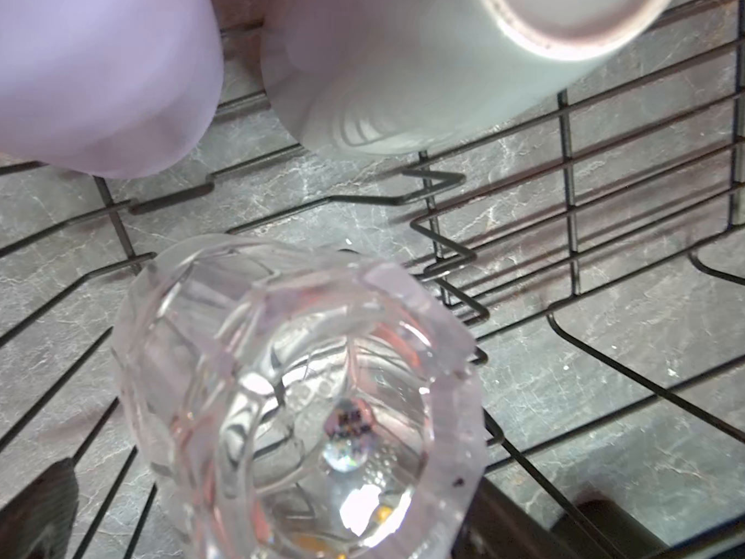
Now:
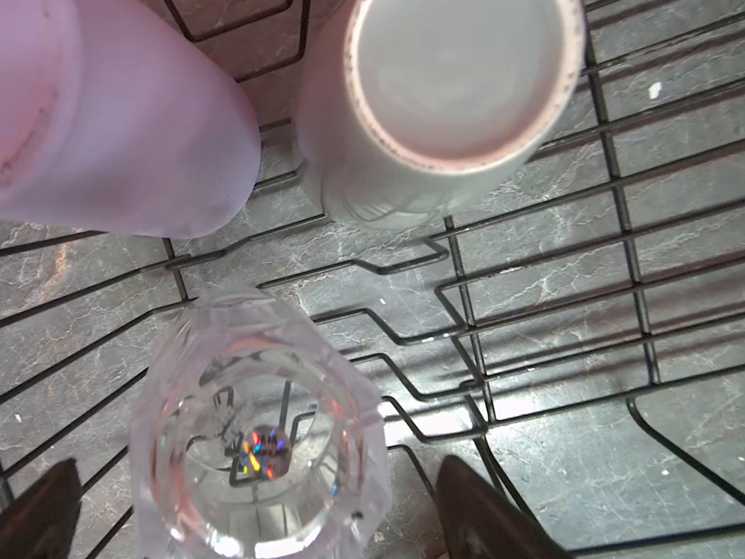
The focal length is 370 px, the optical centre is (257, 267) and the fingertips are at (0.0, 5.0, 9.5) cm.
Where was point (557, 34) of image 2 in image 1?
out of view
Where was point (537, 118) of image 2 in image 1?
out of view
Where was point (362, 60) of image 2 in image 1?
out of view
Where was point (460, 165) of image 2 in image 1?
[577, 46]
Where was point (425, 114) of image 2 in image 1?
out of view
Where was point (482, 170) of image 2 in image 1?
[597, 56]
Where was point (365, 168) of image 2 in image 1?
[418, 61]
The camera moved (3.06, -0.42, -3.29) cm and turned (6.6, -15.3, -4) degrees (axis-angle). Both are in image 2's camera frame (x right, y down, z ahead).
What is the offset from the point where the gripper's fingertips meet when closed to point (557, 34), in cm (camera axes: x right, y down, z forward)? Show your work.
In image 1: out of view, so can't triangulate
Depth: about 8.2 cm
Right of the camera: about 6.7 cm
Down from the camera: about -4.8 cm
From the fingertips = (right, down, depth) - fingertips = (6.7, -4.8, 8.2) - (0.0, 5.0, 9.5) = (6.7, -9.8, -1.3) cm
Between the fingers? no
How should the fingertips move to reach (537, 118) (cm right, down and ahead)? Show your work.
In image 1: out of view, so can't triangulate
Depth: about 8.4 cm
Right of the camera: about 6.4 cm
Down from the camera: about -3.2 cm
From the fingertips = (right, down, depth) - fingertips = (6.4, -3.2, 8.4) - (0.0, 5.0, 9.5) = (6.4, -8.2, -1.1) cm
Between the fingers? no
